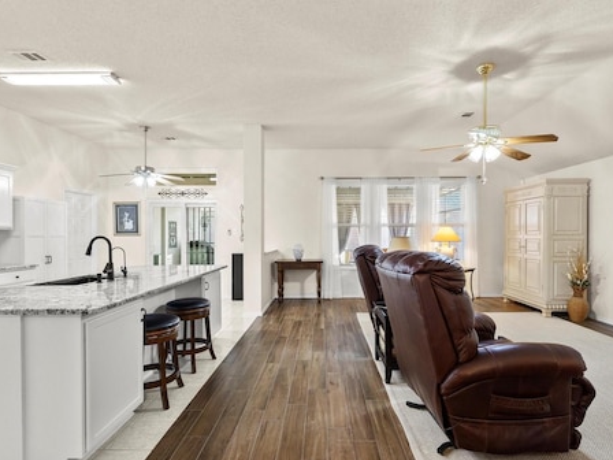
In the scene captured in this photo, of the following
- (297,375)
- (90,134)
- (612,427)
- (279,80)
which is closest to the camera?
(612,427)

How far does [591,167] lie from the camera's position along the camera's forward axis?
5.27 metres

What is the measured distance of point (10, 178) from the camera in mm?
4613

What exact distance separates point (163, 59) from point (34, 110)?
271 cm

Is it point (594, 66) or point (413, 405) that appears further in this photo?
point (594, 66)

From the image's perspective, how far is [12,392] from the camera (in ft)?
6.17

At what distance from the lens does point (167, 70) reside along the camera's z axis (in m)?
3.67

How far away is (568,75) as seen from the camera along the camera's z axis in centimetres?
367

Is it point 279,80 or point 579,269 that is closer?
point 279,80

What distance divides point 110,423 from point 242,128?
14.2ft

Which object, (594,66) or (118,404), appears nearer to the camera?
(118,404)

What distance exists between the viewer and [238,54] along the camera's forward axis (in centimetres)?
331

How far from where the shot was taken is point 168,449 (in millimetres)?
2145

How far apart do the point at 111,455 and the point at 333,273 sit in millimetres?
5166

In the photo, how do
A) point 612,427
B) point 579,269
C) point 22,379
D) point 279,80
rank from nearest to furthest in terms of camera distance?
point 22,379 → point 612,427 → point 279,80 → point 579,269

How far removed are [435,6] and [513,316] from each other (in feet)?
14.6

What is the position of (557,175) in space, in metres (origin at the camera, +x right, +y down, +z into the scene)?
(4.16, -0.89, 6.02)

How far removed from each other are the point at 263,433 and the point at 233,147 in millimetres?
5434

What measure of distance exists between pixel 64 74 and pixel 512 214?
21.5 feet

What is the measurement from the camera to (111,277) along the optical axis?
3042 millimetres

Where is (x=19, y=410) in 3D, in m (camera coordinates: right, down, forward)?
(-1.41, 0.89, 1.88)

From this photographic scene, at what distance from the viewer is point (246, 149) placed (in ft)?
17.9

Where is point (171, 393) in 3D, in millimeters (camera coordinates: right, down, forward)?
(-1036, 1269, 2911)
